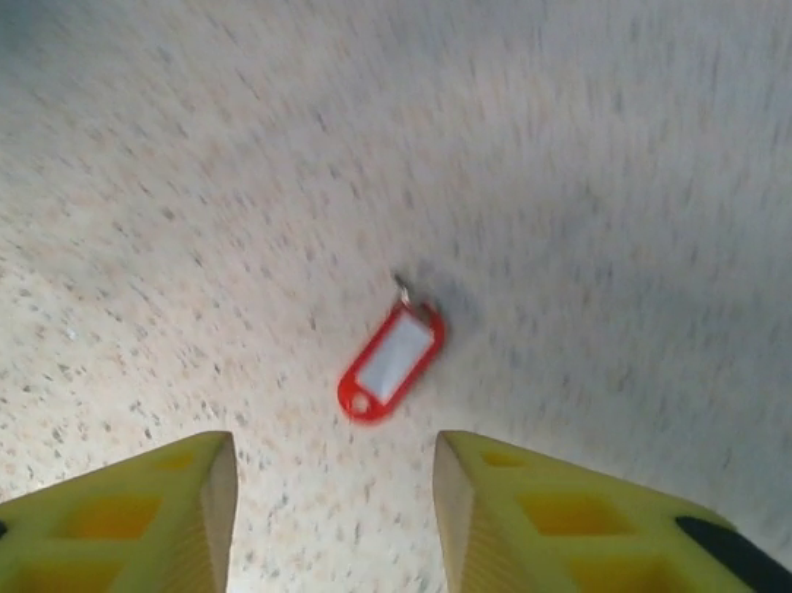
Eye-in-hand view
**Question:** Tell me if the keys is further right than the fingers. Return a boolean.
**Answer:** True

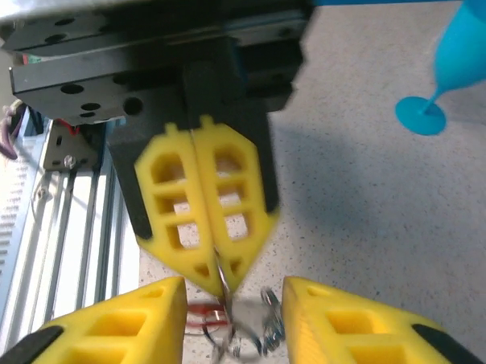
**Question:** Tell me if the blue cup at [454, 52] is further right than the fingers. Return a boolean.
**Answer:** True

